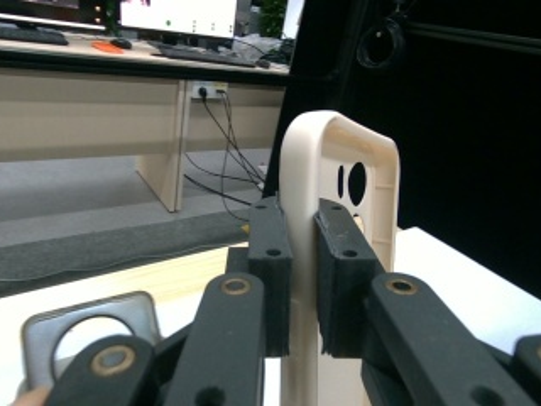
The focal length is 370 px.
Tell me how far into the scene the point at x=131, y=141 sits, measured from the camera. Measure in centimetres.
158.3 centimetres
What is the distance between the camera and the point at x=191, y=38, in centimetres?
184.0 centimetres
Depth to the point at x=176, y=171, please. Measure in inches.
69.4 inches
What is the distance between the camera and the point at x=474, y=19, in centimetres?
110.9 centimetres
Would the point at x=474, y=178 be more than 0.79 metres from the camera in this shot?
yes
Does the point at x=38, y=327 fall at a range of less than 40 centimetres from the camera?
yes
